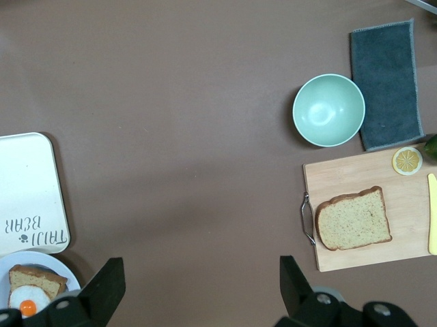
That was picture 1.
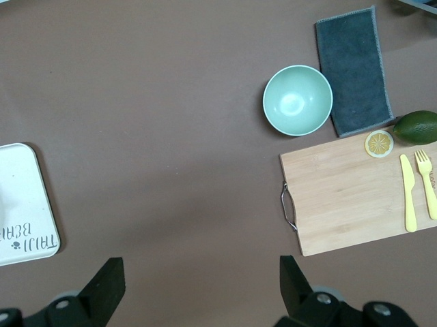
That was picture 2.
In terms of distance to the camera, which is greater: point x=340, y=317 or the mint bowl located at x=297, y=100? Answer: mint bowl located at x=297, y=100
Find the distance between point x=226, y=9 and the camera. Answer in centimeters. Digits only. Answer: 53.6
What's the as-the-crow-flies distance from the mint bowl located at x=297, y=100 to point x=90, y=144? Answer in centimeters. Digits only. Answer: 45.0
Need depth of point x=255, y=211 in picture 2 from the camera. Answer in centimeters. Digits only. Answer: 58.5
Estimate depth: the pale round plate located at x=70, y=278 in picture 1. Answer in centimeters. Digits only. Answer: 55.7
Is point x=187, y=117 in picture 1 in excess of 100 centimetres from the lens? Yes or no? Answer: no
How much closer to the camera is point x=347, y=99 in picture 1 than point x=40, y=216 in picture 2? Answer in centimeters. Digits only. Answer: 8.2
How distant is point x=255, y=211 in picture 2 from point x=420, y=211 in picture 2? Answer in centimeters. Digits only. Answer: 35.8
